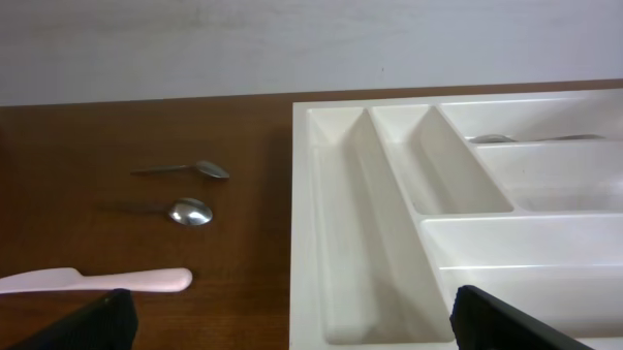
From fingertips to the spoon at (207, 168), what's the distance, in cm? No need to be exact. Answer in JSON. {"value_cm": 32}
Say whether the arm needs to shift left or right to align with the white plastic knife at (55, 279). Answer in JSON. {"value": "left"}
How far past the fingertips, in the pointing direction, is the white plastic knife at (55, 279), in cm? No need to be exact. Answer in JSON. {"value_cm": 14}
